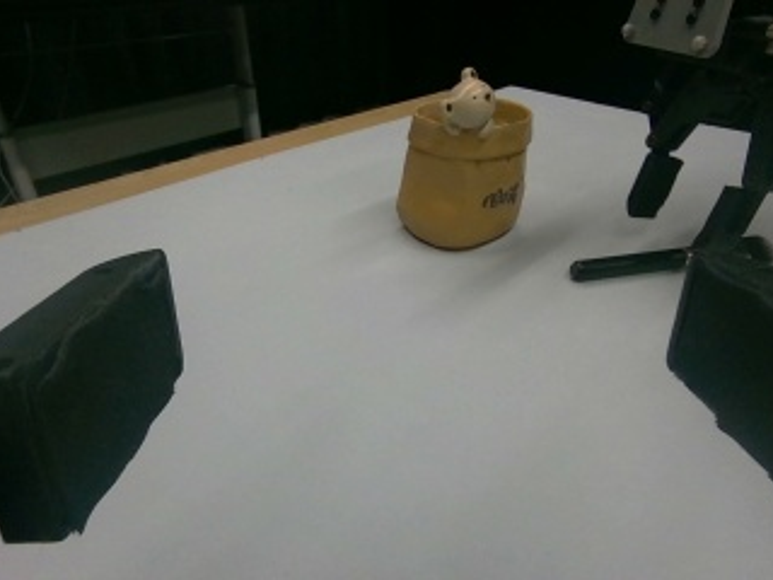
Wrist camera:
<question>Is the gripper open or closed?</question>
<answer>It is open.</answer>
<question>Give me the range from the camera to the pot located at (465, 182). (Unit: centimeters) No need to be exact. Just the number.</question>
<answer>31</answer>
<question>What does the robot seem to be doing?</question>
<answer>Possibly picking up a dark stick-like object</answer>
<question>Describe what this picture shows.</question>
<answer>A yellow pot with a small pale animal figure at its rim stands on a white table surface, with dark gripper fingers in the foreground and another robot gripper by a dark stick-like object on the right.</answer>
